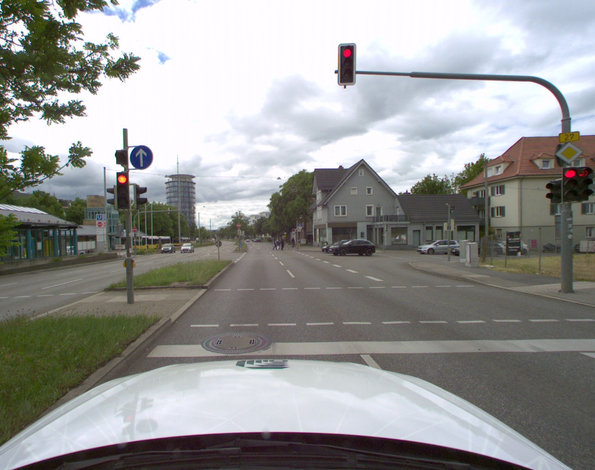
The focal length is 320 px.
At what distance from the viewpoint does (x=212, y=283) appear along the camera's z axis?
10430 mm

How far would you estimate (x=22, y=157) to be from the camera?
3582 millimetres

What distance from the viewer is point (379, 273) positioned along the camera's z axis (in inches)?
576

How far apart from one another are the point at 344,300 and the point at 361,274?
6.12 m

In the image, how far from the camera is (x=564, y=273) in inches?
471

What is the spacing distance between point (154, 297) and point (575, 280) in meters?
12.4

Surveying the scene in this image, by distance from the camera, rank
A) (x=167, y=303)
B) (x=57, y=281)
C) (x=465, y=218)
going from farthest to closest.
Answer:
(x=465, y=218) → (x=57, y=281) → (x=167, y=303)

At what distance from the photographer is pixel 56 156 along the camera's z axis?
3638 mm

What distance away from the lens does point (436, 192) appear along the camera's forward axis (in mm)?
52615

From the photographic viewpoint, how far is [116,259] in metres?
31.4

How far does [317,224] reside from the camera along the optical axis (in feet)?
169

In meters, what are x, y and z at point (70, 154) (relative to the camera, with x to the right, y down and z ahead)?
(-2.71, -0.96, 3.49)

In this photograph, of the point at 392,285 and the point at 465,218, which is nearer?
the point at 392,285

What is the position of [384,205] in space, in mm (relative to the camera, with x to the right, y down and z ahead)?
(11595, -3910, 45550)

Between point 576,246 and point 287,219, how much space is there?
5043cm

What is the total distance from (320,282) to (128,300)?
20.8ft

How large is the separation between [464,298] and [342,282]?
3.89m

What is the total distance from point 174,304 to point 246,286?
339cm

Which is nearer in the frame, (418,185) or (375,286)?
(375,286)

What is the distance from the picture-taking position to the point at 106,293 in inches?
336

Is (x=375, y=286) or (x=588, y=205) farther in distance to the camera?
(x=588, y=205)

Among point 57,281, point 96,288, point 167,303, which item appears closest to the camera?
point 167,303

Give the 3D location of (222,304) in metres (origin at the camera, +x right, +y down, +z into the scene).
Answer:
(-1.84, 1.64, 7.42)
